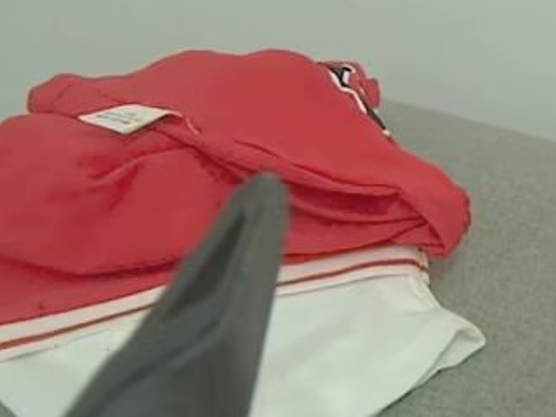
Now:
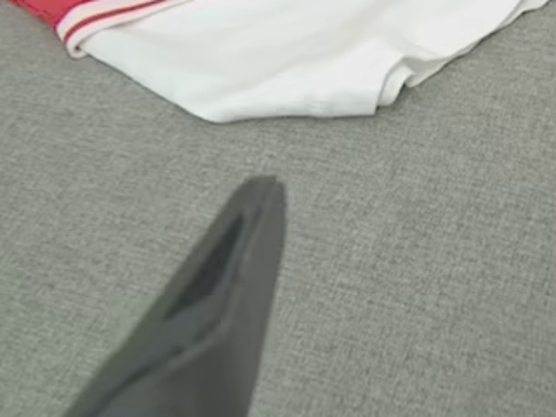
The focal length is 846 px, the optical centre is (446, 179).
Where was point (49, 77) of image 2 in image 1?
out of view
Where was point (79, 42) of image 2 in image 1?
out of view
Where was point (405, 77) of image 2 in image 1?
out of view
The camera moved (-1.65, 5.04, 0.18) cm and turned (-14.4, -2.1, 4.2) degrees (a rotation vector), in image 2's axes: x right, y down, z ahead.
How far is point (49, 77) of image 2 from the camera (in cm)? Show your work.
Same point in image 1: out of view, so can't triangulate
Estimated depth ≈ 28.5 cm
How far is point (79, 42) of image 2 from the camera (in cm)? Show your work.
Same point in image 1: out of view, so can't triangulate
Estimated depth ≈ 28.9 cm
